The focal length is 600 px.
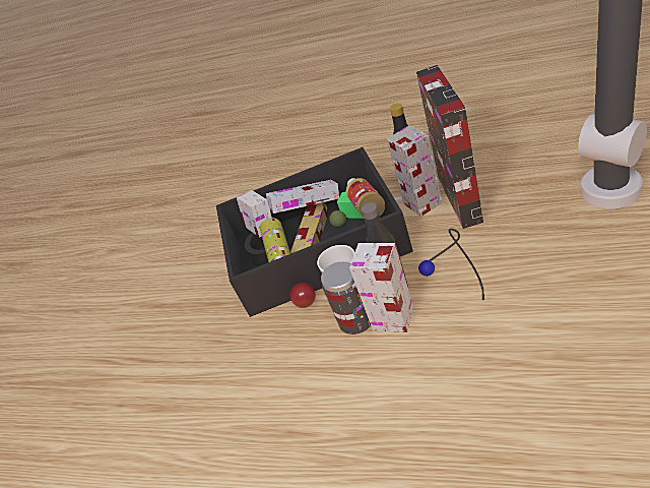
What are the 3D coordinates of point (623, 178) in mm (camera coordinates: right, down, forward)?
(625, -137, 1256)

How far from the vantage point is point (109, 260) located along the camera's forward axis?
5.561 ft

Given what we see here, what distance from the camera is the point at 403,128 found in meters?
1.379

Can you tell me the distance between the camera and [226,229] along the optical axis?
1.478 metres

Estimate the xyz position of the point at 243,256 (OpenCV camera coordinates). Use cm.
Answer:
(-20.8, 3.2, 152.8)

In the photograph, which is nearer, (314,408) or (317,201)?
(314,408)

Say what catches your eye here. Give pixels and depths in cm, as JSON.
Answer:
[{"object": "box", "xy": [451, 144], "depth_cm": 122.4}, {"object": "can", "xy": [273, 239], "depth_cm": 138.3}, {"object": "jar", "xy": [344, 298], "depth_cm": 115.9}]

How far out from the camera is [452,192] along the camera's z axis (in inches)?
53.46

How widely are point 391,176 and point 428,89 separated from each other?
369 millimetres

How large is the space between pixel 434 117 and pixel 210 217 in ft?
2.389

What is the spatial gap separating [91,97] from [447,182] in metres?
1.907

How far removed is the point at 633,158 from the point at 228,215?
93.3 cm

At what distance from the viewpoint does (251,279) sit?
4.263 ft

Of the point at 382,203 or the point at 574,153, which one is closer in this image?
the point at 382,203

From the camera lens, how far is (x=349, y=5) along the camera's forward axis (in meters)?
2.575

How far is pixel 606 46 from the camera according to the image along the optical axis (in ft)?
3.574

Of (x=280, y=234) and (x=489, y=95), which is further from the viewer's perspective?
(x=489, y=95)

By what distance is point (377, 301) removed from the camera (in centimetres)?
115.9
